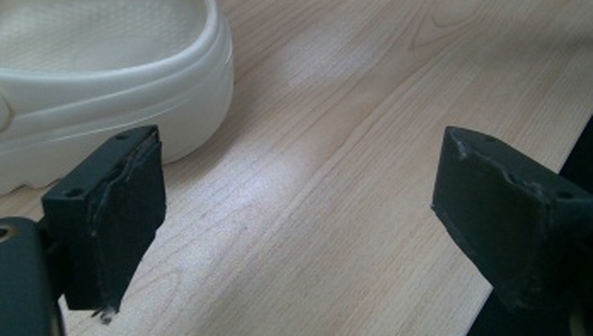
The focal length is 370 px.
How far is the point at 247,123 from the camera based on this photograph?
0.189m

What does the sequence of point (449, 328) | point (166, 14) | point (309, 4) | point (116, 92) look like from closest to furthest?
point (116, 92)
point (449, 328)
point (166, 14)
point (309, 4)

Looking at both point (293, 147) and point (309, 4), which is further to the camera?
point (309, 4)

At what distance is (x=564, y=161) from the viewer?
0.198 meters

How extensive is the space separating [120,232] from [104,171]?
0.045 feet

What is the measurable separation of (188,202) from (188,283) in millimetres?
36

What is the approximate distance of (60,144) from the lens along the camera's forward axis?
5.43 inches

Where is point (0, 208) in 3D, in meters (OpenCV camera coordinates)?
(-0.130, 0.018, 0.156)

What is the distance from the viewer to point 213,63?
15.0cm

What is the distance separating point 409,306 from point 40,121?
0.525ft

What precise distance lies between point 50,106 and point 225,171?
77mm

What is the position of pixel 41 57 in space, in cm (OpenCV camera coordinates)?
(-13.6, -5.9, 18.7)

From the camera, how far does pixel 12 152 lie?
13.6 centimetres

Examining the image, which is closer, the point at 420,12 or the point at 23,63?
the point at 23,63

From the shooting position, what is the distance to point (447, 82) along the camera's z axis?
215 mm

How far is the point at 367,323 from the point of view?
0.151m

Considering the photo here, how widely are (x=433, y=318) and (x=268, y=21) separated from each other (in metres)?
0.183

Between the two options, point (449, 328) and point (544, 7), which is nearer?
point (449, 328)

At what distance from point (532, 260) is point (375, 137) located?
124 mm

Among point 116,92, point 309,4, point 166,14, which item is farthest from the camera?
point 309,4

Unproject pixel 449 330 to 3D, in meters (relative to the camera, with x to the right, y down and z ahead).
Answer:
(0.061, 0.065, 0.153)

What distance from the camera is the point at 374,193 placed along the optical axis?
0.583 ft

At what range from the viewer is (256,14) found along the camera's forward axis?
0.228 m
